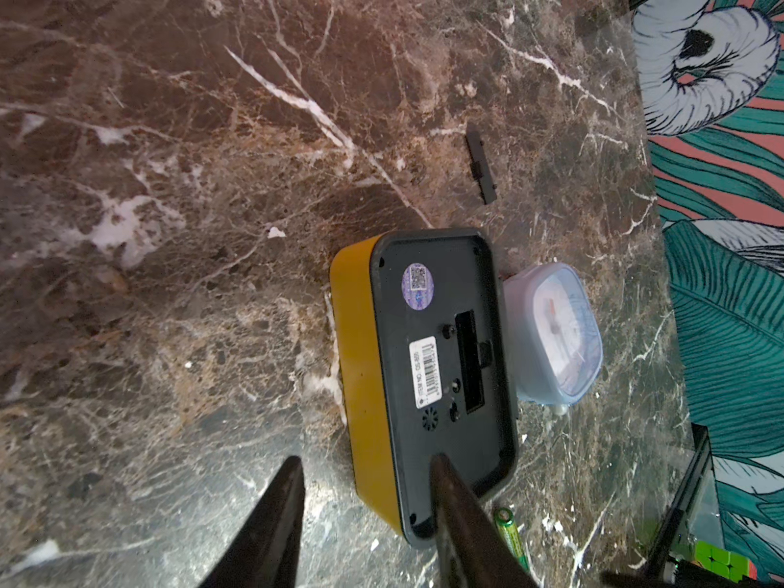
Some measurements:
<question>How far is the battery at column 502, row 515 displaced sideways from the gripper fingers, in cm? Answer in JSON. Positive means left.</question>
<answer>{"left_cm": -10.5}</answer>
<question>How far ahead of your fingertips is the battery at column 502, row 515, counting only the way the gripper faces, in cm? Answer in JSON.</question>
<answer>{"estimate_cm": 8.8}</answer>
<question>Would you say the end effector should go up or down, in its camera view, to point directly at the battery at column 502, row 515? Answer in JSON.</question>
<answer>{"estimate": "down"}</answer>
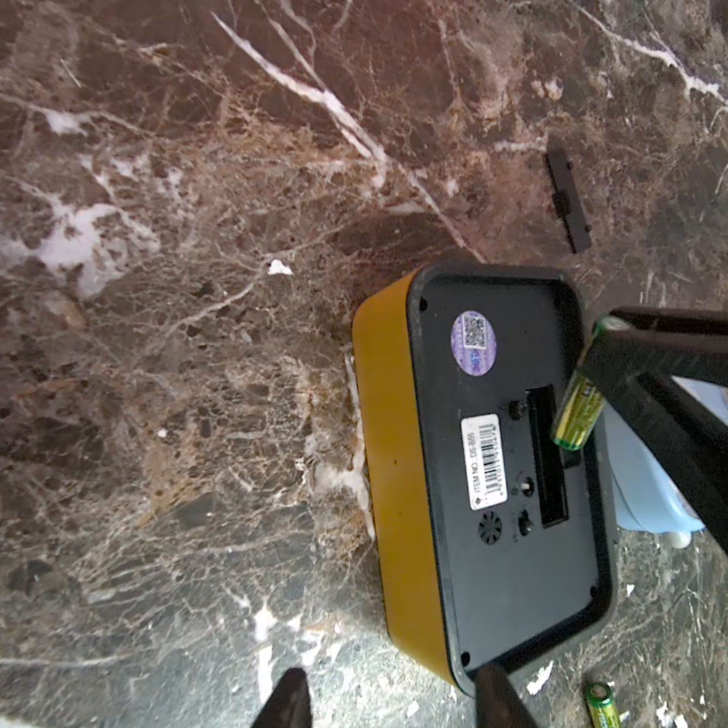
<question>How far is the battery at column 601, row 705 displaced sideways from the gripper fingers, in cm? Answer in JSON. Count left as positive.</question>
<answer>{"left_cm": -11.1}</answer>
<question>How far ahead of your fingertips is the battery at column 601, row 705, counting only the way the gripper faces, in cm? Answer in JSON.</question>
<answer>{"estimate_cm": 10.0}</answer>
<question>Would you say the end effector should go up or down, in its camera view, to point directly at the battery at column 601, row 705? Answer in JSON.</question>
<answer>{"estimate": "down"}</answer>
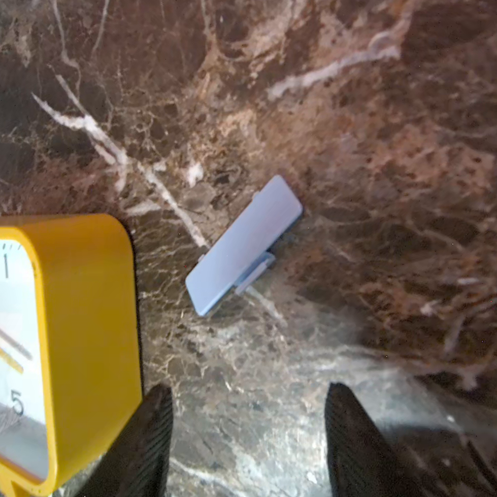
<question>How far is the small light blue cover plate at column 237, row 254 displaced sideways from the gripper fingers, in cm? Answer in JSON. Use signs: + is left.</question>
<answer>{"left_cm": 0.4}</answer>
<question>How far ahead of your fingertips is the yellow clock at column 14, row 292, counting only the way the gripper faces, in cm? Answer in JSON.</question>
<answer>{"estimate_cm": 5.5}</answer>
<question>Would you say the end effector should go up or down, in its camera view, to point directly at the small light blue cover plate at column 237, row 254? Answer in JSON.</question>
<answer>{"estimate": "up"}</answer>
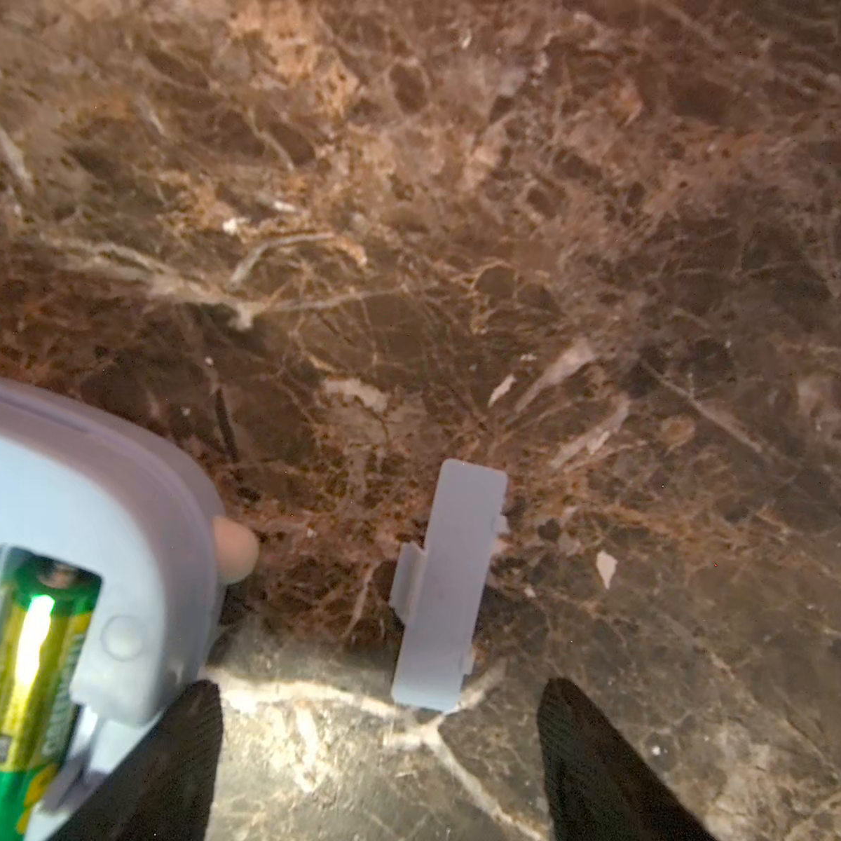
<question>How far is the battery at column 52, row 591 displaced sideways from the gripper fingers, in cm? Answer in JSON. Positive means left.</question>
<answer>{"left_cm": 5.5}</answer>
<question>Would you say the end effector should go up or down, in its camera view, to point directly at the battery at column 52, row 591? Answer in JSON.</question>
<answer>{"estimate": "up"}</answer>
